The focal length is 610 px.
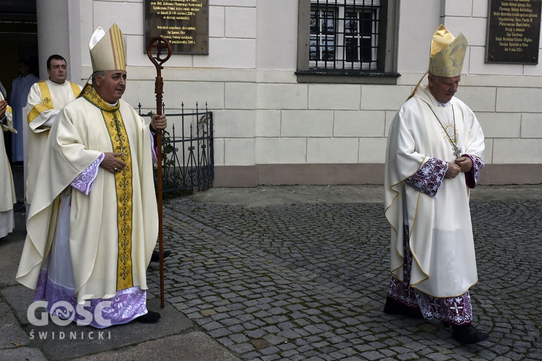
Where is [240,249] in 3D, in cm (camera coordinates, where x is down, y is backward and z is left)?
(70, -620, 31)

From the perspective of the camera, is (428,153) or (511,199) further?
(511,199)

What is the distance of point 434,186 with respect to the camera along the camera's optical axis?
13.3 ft

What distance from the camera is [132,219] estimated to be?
14.1ft

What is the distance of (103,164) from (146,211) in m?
0.52

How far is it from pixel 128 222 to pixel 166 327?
0.77m

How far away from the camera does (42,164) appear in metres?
4.15

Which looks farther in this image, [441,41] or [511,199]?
[511,199]

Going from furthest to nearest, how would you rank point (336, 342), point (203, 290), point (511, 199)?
point (511, 199) > point (203, 290) > point (336, 342)

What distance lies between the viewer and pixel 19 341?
3.94 meters

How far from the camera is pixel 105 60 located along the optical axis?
13.3 ft

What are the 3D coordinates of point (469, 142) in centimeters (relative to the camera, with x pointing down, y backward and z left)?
(-27, -430, -140)

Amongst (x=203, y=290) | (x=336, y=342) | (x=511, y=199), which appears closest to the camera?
(x=336, y=342)

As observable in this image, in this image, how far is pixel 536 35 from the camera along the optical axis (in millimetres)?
10195

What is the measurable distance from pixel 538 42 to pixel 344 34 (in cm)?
331

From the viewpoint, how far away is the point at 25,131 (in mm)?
6629

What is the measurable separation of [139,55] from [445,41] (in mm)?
5819

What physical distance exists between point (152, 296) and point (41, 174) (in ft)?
4.35

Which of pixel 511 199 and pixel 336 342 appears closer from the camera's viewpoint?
pixel 336 342

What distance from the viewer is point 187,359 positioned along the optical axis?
368 centimetres

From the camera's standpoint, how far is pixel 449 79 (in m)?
4.08

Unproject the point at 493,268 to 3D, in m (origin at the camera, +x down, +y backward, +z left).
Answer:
(0.83, -5.76, -2.11)

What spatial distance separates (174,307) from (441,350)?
76.3 inches
